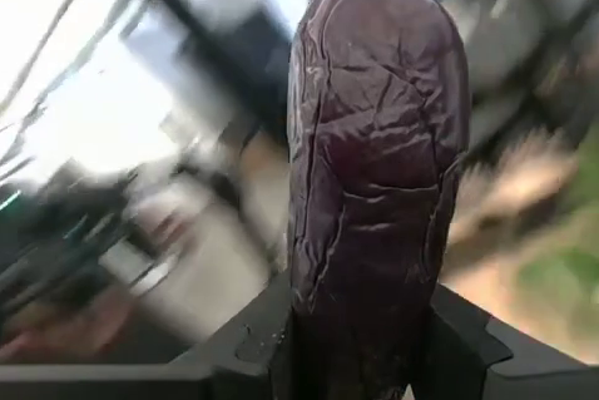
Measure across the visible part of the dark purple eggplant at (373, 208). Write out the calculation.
Actual span ≈ 3.0 cm
Opposite edges: (290, 208), (453, 208)
Span in pixels = 453 - 290 = 163 px
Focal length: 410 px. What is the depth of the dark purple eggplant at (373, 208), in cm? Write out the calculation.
Depth = focal length × actual span / span in pixels = 410 × 3.0 / 163 = 7.5 cm
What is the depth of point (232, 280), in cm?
349.0
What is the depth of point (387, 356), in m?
0.083
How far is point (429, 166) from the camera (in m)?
0.071
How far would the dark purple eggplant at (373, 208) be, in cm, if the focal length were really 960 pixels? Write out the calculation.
Depth = focal length × actual span / span in pixels = 960 × 3.0 / 163 = 17.7 cm
